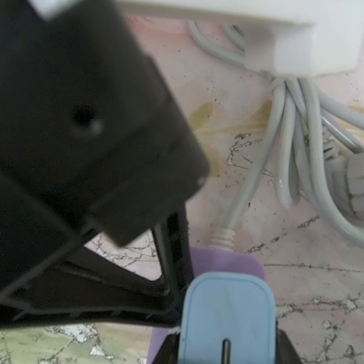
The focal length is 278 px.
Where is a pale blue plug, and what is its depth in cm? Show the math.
Location: (224, 345)
Edge pixels: (178, 355), (274, 359)
Size in the image = √((274 − 178)² + (359 − 355)²) = 96 px
Actual size ≈ 2.8 cm
Distance from the camera = focal length × actual size / size in the image = 278 × 2.8 / 96 = 8.1 cm
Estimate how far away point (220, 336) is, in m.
0.082
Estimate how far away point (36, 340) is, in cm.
14.9
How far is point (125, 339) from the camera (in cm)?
14.9
